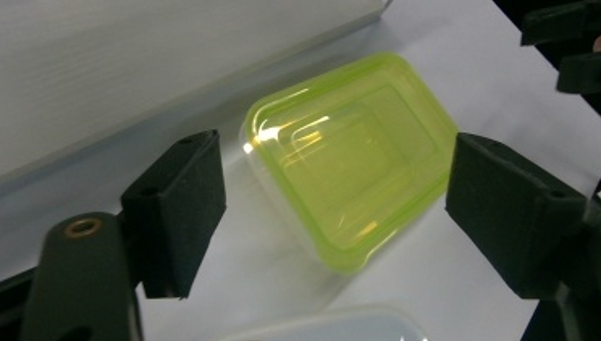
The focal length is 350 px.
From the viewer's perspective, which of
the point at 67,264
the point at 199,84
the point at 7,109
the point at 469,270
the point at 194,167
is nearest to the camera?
the point at 67,264

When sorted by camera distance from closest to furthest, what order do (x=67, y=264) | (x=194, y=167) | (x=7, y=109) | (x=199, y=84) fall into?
(x=67, y=264)
(x=194, y=167)
(x=7, y=109)
(x=199, y=84)

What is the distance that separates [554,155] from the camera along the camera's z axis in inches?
14.63

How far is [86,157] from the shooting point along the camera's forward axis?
0.698 ft

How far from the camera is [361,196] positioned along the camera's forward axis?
0.855 feet

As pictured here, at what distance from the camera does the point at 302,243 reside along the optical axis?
9.40 inches

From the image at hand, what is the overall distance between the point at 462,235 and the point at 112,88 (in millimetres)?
282

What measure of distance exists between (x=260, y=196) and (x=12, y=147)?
0.455 feet

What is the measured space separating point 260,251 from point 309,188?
0.057 metres

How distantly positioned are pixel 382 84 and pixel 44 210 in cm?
23.7

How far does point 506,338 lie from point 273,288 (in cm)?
19.0

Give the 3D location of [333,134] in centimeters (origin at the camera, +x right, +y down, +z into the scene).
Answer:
(2.6, -2.7, 26.9)

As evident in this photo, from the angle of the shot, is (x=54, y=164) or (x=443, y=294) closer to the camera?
(x=54, y=164)

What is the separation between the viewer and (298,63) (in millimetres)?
297

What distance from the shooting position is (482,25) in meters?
0.423

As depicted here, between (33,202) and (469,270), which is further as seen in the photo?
(469,270)

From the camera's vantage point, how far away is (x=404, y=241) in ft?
0.877

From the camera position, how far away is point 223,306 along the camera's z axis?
0.208 m

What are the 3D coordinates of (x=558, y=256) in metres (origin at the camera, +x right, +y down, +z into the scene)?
(0.056, 0.018, 0.073)

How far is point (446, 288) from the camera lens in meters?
0.264

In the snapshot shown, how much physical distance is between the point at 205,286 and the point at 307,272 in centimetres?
6.5

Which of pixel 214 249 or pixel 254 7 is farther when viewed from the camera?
pixel 254 7

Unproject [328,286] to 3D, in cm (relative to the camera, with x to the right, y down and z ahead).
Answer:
(1.9, 7.7, 23.3)
